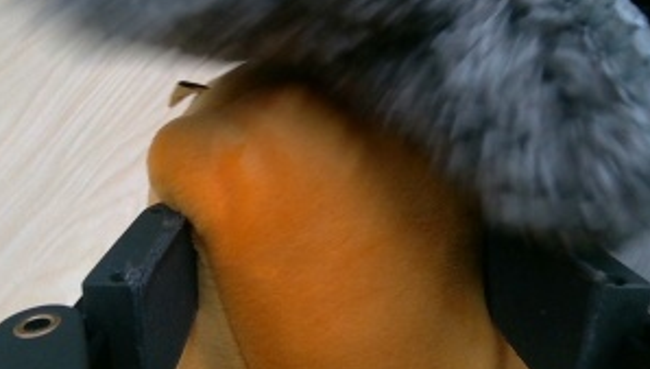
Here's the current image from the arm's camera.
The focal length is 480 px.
Find the depth of pixel x=197, y=138. No need to be exact. Reply in plain English.
Estimated at 8 centimeters.
Find the depth of pixel x=430, y=110. No need to be exact. Reply in plain English.
Estimated at 7 centimeters.
Find the depth of pixel x=275, y=308. No need to be exact. Reply in plain English.
Estimated at 8 centimeters.
